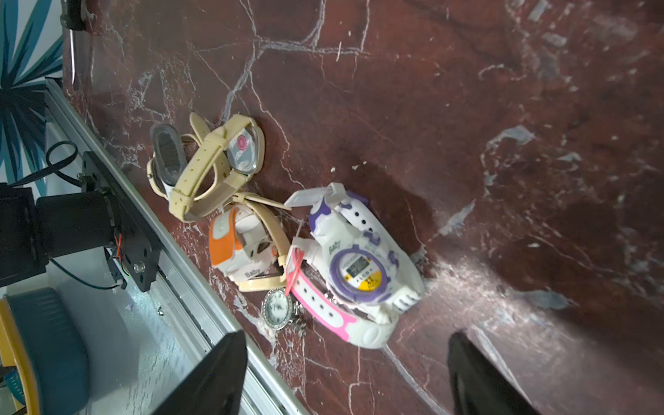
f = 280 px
**Question:** Give the 3D distance separating pixel [420, 338] and pixel [91, 334]. I need it in centimeters. No need to be exact. Format: JSON
**Answer:** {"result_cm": 59}

**Question:** Quick one: depth of pixel [566, 167]? I need it in centimeters. No need to be exact. Format: JSON
**Answer:** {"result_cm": 10}

**Question:** If you stretched a string from pixel [361, 61] straight to pixel [200, 69], how long would it be? I need it in centimeters. No need to be exact. Format: JSON
**Answer:** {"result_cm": 15}

